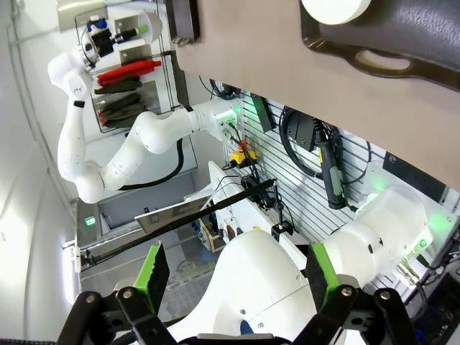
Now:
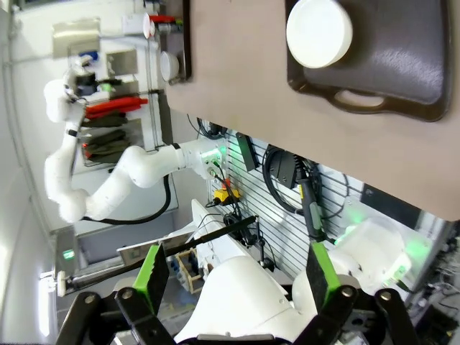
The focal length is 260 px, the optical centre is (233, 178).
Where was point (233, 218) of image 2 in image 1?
[250, 181]
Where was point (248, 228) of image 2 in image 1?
[266, 191]
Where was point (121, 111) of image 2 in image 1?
[135, 75]
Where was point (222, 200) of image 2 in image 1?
[239, 163]
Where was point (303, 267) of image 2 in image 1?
[322, 232]
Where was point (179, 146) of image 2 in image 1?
[192, 109]
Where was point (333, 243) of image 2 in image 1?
[353, 211]
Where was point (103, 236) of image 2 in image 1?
[123, 200]
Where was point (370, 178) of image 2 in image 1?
[394, 148]
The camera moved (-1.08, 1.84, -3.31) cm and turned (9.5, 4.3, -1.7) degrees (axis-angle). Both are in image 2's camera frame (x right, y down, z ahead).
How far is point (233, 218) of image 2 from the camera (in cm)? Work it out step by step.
Match in image 1: (250, 181)
Lens distortion: small
Without the rotation = (250, 181) rotated by (-9.5, -4.3, 1.7) degrees = (230, 225)
Shift in y = 225 - 218 = 7 px, too small to triangulate
Depth: about 108.2 cm
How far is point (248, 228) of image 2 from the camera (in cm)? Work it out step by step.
Match in image 1: (266, 191)
Lens distortion: small
Without the rotation = (266, 191) rotated by (-9.5, -4.3, 1.7) degrees = (246, 235)
Shift in y = 235 - 228 = 7 px, too small to triangulate
Depth: about 105.8 cm
